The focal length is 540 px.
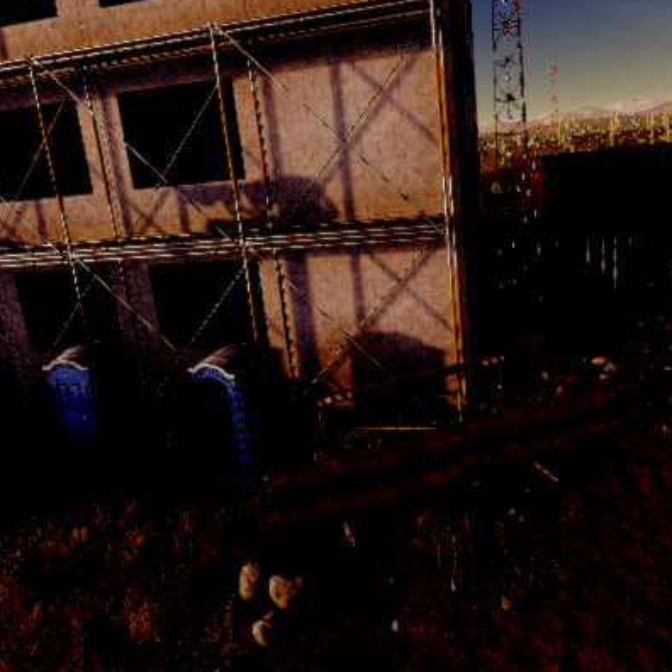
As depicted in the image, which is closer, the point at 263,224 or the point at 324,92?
the point at 324,92

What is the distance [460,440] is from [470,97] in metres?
16.1

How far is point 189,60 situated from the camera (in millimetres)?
11477

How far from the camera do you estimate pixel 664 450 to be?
9788mm

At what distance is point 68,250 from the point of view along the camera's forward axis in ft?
38.7

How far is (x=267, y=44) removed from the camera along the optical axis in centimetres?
1068

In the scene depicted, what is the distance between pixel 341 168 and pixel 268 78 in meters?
2.46

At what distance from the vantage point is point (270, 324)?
514 inches

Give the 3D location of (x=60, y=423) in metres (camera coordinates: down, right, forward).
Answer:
(1.75, -5.72, 11.98)

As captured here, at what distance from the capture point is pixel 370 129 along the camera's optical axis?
10.9 meters

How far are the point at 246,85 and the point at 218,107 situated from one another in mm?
6732

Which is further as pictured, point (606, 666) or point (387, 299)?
point (387, 299)

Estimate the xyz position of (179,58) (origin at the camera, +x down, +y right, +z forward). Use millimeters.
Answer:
(-5979, -3372, 11282)

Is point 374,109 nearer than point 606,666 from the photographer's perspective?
No

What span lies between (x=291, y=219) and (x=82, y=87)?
229 inches

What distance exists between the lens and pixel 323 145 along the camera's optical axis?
11.3 metres

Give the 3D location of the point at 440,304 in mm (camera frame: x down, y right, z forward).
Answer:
(-719, 2294, 11762)

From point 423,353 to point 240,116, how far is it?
6.64m

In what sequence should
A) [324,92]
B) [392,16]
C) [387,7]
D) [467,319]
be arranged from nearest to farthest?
1. [387,7]
2. [392,16]
3. [324,92]
4. [467,319]

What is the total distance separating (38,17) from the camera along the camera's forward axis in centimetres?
2019

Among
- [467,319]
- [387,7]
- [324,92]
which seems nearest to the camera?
[387,7]

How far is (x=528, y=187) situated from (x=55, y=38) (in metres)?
15.5

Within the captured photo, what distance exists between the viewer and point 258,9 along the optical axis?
35.2 ft
